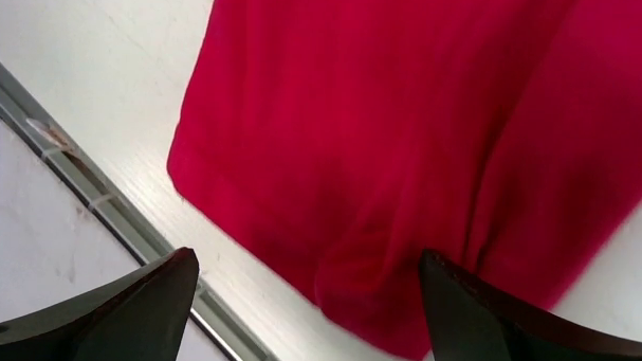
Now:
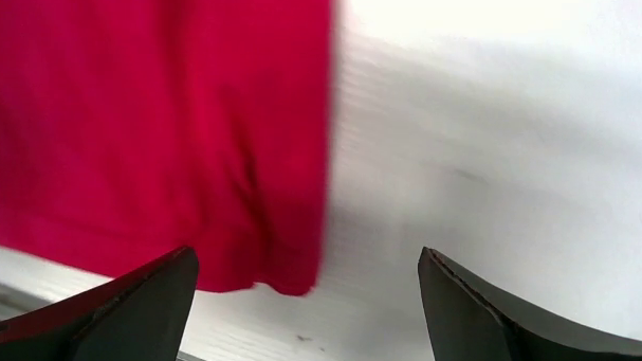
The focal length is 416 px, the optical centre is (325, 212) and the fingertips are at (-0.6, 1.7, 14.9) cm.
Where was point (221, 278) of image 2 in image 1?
[336, 311]
